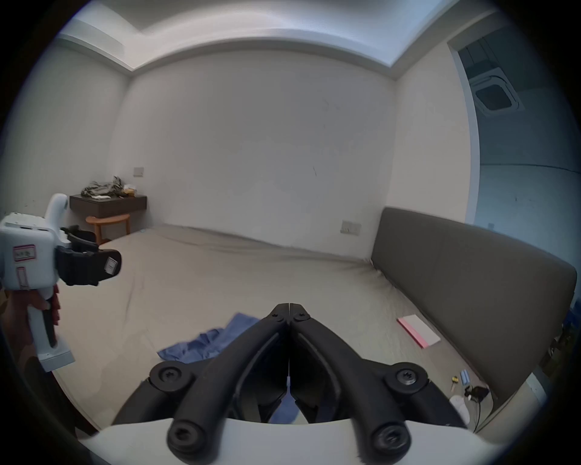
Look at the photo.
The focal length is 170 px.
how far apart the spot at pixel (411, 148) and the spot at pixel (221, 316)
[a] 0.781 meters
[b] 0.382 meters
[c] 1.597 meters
c

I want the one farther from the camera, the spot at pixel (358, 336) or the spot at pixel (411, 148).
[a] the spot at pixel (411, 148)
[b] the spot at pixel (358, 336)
a

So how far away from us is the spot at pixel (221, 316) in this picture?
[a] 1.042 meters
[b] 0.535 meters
b

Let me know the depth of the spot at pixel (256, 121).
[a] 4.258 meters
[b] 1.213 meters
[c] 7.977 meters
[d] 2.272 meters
b

